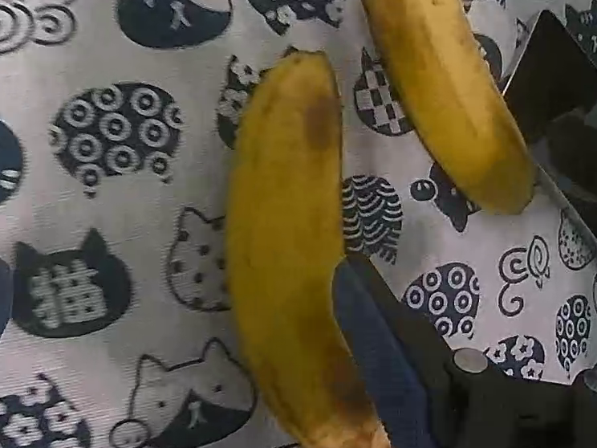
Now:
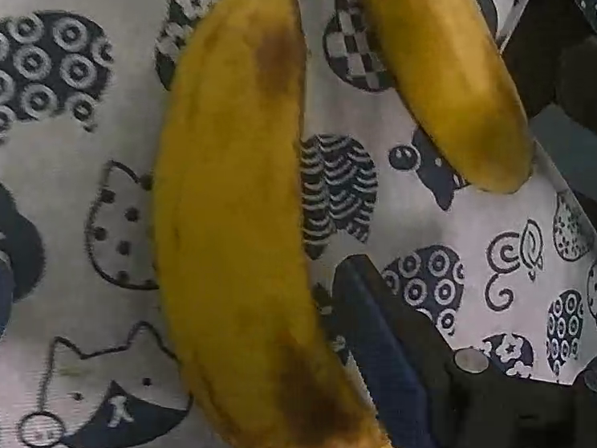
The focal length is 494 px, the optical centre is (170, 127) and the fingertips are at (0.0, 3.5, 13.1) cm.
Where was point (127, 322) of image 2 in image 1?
[201, 338]
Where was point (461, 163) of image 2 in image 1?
[472, 192]
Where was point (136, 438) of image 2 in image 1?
[210, 437]
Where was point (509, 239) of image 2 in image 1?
[517, 254]
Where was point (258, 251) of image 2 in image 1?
[309, 274]
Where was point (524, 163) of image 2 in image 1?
[526, 188]
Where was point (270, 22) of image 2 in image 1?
[313, 87]
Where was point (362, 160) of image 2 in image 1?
[388, 194]
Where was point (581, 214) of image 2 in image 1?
[583, 227]
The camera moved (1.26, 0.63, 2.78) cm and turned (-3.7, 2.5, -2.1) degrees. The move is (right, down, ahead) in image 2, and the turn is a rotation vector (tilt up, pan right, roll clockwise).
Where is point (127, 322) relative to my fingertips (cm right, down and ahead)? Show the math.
Match in image 1: (201, 338)
Lens distortion: too large to triangulate
Depth by eye ≈ 12.4 cm
Right of the camera ≈ -1.1 cm
Down from the camera ≈ 5.2 cm
Offset = (right, down, depth) − fingertips = (-1.1, 5.2, 12.4) − (0.0, 3.5, 13.1) = (-1.1, 1.7, -0.7) cm
Between the fingers? maybe
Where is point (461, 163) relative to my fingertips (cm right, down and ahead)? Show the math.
Match in image 1: (472, 192)
Lens distortion: too large to triangulate
Depth by eye ≈ 13.7 cm
Right of the camera ≈ 9.3 cm
Down from the camera ≈ 1.2 cm
Offset = (right, down, depth) − fingertips = (9.3, 1.2, 13.7) − (0.0, 3.5, 13.1) = (9.3, -2.3, 0.6) cm
Between the fingers? no
